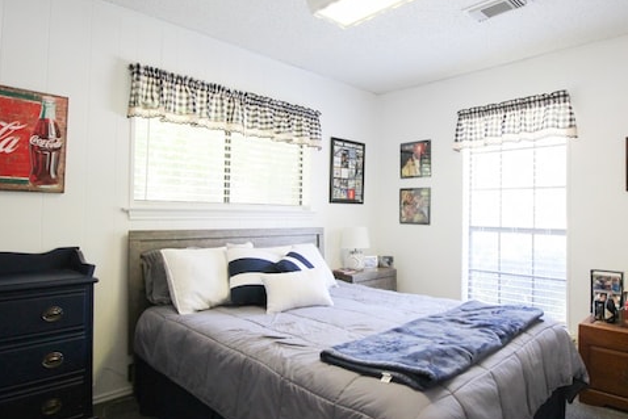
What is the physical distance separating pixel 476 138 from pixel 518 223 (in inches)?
34.7

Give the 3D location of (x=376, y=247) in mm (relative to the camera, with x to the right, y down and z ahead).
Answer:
(723, 435, 4587)

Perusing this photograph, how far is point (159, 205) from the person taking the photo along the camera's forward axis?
305cm

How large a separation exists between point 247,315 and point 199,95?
172 cm

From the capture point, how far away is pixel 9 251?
252cm

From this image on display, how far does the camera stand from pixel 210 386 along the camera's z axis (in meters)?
2.00

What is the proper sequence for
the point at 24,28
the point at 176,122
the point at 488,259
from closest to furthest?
the point at 24,28 → the point at 176,122 → the point at 488,259

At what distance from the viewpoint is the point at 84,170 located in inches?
110

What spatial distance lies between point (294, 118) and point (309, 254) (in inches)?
50.4

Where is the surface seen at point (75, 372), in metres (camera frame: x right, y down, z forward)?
(-1.28, 0.88, 2.33)

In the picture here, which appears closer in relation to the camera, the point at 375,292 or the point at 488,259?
the point at 375,292

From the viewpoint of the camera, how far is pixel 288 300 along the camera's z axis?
2.59 m

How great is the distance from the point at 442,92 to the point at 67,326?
11.9 feet

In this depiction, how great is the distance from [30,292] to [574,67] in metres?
3.97

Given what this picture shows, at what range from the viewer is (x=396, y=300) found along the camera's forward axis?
112 inches

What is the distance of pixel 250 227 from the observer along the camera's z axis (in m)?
3.53

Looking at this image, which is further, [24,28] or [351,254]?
[351,254]

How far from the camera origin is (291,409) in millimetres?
1585

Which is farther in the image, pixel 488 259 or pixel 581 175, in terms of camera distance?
pixel 488 259

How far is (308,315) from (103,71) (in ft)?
6.85

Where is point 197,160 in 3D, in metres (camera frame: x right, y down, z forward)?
(-0.89, -0.38, 3.27)

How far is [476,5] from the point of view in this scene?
2.56m

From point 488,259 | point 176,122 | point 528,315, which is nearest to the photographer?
point 528,315
